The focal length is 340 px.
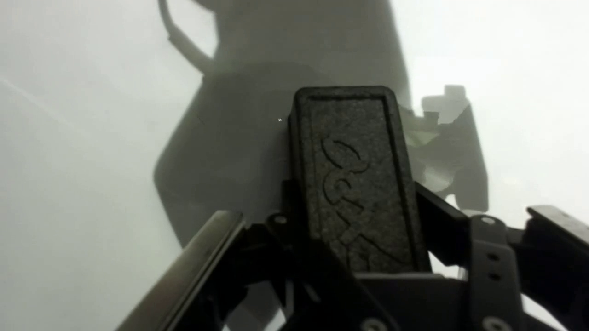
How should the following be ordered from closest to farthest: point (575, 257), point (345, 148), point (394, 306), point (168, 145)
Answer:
point (394, 306) → point (575, 257) → point (345, 148) → point (168, 145)

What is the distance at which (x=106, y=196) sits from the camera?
184 millimetres

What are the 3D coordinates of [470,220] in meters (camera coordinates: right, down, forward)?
(0.063, 0.020, 0.120)

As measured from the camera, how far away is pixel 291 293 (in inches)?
4.12

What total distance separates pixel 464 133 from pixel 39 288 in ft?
0.79

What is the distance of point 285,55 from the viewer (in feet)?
0.67

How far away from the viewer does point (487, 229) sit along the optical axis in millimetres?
113

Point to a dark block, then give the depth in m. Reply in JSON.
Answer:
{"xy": [356, 179], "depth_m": 0.134}

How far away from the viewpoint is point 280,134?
0.620 ft

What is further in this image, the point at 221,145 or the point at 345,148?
the point at 221,145

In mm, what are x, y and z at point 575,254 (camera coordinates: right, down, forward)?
(85, 27, 102)

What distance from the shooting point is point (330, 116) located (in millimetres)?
147

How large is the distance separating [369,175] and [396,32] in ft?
0.38

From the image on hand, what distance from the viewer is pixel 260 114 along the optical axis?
7.69 inches

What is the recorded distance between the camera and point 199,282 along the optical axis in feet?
0.29

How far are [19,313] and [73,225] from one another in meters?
0.05
